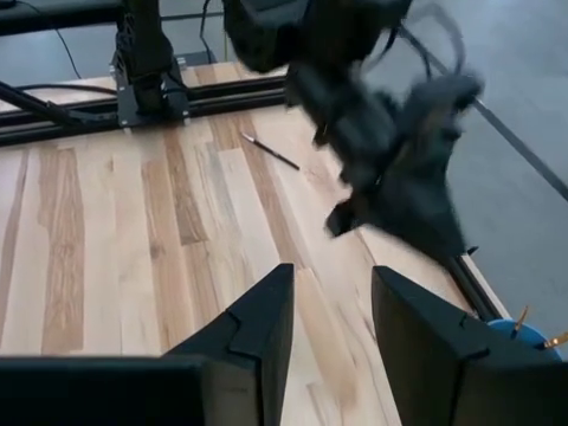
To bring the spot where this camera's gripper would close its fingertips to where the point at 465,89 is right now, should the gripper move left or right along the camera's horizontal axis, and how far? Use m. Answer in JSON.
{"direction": "right", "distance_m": 0.098}

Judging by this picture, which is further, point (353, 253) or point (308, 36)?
point (353, 253)

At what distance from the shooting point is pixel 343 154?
305 millimetres

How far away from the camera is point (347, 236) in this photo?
1.917 feet

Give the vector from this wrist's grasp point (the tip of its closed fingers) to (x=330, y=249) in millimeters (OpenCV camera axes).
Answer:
(55, 34, 458)

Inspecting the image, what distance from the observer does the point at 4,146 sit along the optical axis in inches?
26.47

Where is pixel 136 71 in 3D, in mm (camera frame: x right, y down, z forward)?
(-245, -235, 647)

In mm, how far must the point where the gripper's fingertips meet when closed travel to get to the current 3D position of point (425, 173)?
185

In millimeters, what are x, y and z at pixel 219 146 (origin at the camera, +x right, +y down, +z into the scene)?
(-116, -120, 697)

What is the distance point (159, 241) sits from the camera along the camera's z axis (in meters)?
0.563

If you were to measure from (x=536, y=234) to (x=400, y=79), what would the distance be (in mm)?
1258

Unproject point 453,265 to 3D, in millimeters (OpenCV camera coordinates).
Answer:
(244, 76, 544)

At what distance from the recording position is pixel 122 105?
71.4cm

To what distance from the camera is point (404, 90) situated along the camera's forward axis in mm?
2355

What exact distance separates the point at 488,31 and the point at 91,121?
10.477 feet

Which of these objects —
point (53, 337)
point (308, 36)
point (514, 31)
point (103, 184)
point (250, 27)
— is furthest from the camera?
point (514, 31)

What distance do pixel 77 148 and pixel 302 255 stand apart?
0.439m

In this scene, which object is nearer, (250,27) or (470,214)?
(250,27)

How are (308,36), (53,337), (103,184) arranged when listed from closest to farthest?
(308,36)
(53,337)
(103,184)

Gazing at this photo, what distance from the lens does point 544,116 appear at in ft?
7.516

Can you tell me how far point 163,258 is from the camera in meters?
0.546

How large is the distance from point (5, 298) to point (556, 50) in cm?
358.6

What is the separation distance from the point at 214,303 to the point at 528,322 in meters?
1.422

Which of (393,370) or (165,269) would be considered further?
(165,269)

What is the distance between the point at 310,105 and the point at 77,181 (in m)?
0.472

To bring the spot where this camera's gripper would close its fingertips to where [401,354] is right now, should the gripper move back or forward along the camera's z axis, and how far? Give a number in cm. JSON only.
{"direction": "back", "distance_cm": 2.8}

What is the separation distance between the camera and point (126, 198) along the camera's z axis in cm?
61.2
